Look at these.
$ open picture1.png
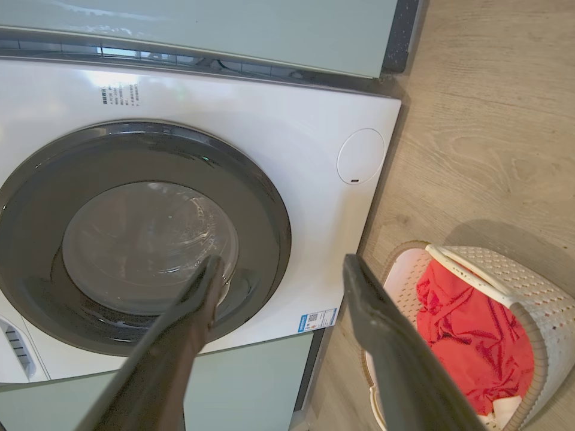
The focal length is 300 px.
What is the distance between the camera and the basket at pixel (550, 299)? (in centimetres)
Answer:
33.3 cm.
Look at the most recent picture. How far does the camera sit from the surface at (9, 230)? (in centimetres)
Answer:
42.0 cm.
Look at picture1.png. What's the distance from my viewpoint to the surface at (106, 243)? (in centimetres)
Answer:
51.1 cm.
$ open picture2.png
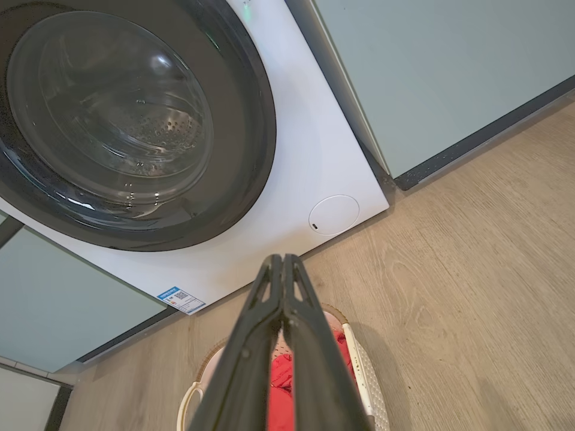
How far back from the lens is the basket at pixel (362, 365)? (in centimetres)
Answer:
37.6 cm.
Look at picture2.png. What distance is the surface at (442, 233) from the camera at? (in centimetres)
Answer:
58.9 cm.
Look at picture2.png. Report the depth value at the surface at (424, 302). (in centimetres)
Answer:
52.7 cm.
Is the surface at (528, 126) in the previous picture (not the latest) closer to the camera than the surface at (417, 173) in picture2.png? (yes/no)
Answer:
Yes.
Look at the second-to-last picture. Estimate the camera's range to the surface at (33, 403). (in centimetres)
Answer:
61.1 cm.
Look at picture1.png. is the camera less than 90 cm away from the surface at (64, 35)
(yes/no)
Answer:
Yes.
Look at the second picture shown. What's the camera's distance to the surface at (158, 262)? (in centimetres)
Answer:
65.1 cm.
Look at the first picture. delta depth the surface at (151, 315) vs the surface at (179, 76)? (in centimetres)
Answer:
16.9 cm.
